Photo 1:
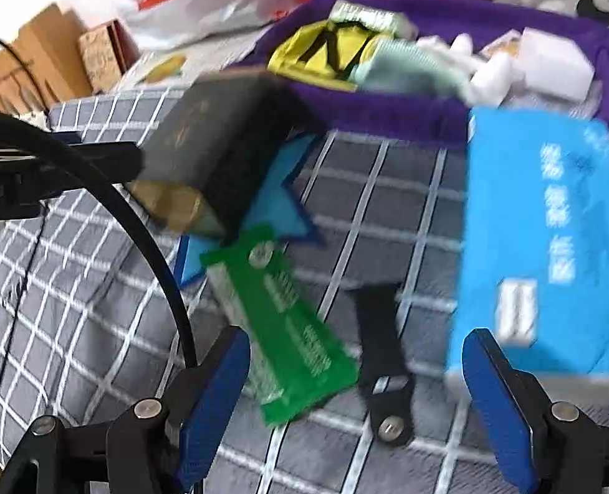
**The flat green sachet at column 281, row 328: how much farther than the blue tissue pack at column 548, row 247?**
0.077 m

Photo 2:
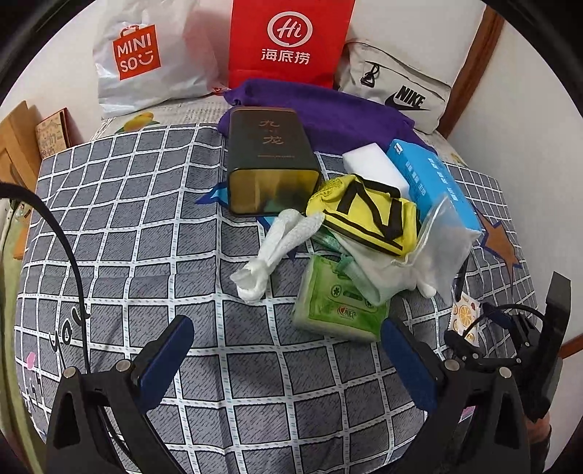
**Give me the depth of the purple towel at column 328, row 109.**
0.373 m

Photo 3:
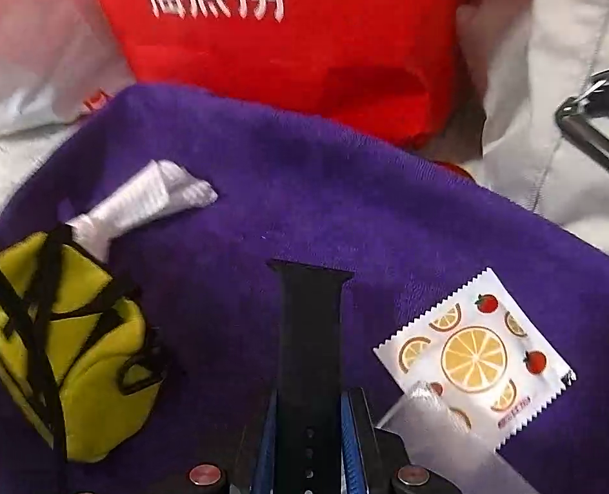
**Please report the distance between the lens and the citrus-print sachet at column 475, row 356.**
0.143 m

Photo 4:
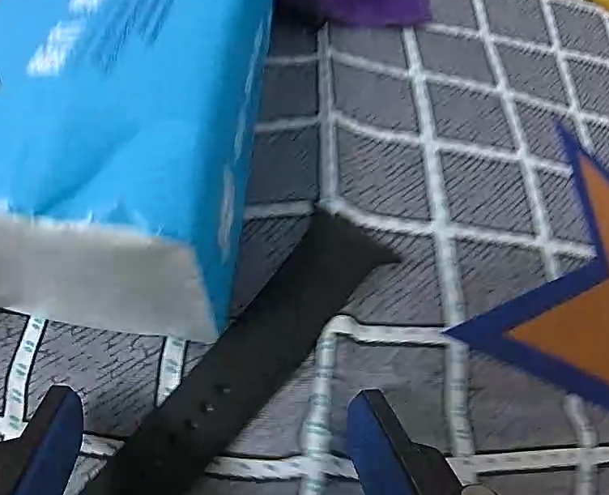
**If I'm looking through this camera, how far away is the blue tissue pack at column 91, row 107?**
0.097 m

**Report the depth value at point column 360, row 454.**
0.104 m

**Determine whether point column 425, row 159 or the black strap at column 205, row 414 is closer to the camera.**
The black strap at column 205, row 414

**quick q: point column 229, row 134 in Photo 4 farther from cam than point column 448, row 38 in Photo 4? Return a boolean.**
False

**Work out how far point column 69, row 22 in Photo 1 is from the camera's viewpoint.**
0.733 m

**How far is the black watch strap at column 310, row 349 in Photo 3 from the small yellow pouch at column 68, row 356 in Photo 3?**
0.097 m

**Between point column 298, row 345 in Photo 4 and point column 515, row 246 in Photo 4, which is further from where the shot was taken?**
Point column 515, row 246 in Photo 4

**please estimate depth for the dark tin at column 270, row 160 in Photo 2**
0.170 m

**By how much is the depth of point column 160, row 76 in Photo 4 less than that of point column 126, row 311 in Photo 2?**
0.040 m

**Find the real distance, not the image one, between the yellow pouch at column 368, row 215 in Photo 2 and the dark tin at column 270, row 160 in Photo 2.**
0.097 m

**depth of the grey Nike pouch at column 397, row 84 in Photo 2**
0.354 m

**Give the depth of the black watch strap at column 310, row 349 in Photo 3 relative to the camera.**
0.125 m

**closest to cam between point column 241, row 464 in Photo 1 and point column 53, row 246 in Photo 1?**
Point column 241, row 464 in Photo 1

